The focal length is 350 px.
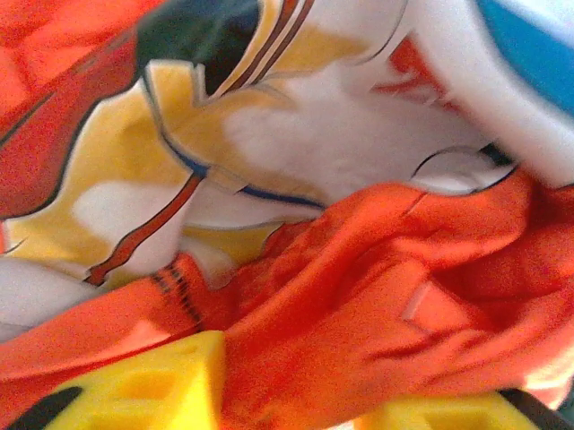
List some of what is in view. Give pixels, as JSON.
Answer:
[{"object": "orange t-shirt", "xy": [359, 296]}]

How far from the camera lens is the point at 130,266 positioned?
98mm

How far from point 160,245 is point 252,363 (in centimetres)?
4.3

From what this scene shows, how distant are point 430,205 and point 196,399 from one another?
60mm

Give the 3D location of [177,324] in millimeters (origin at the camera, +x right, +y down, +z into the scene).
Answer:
(-30, 31, 99)

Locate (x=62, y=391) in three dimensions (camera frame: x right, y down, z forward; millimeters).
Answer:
(-39, 31, 62)

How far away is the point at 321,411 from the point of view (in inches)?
2.55

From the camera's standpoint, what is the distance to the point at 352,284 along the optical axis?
74mm

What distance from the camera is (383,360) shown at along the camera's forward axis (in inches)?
2.46

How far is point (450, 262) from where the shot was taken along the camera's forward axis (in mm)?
72

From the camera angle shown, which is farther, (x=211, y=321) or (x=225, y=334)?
(x=211, y=321)

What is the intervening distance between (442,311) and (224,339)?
0.153ft

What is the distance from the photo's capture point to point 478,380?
62mm

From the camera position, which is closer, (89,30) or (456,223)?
(456,223)

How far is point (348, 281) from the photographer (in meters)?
0.07

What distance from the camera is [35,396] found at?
9.5 cm

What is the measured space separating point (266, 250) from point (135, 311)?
0.04 m
